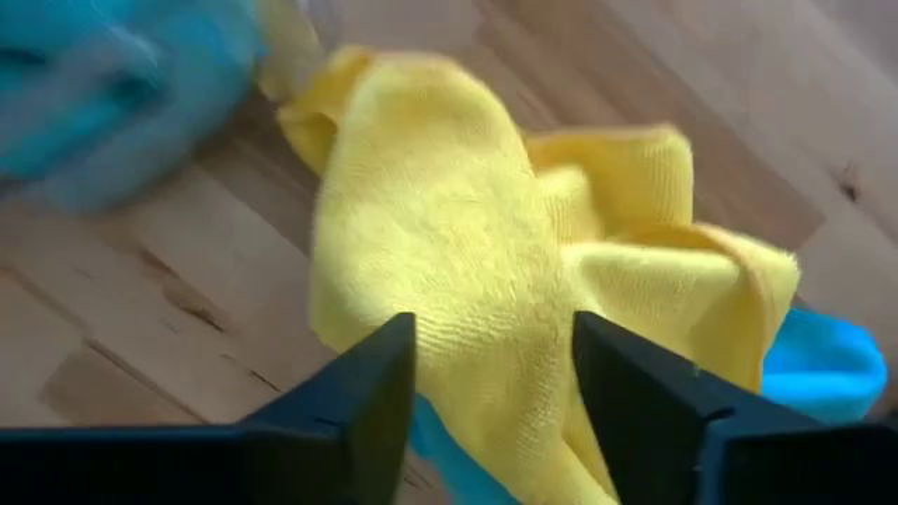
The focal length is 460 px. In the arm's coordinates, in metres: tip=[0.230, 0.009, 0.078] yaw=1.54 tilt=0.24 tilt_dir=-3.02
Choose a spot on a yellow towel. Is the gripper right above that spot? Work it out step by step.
Yellow towel: pixel (449, 226)
Spot straight below the gripper: (494, 307)
Offset right in the picture ≈ -0.014 m
Offset up in the picture ≈ 0.024 m
Picture right, in the arm's axes = (cos(yaw), sin(yaw)) = (cos(1.54), sin(1.54)) = (0.031, 1.000)
Picture up, in the arm's axes = (-sin(yaw), cos(yaw)) = (-1.000, 0.031)
Move = offset right × picture right + offset up × picture up = -0.014 × (0.031, 1.000) + 0.024 × (-1.000, 0.031) = (-0.024, -0.013) m
New position = tip + move = (0.230, 0.009) + (-0.024, -0.013) = (0.206, -0.004) m
Length of the move = √((-0.024)² + (-0.013)²) = 0.027 m
Lined up (within 0.02 m)? 0.027 ≥ 0.02, so no
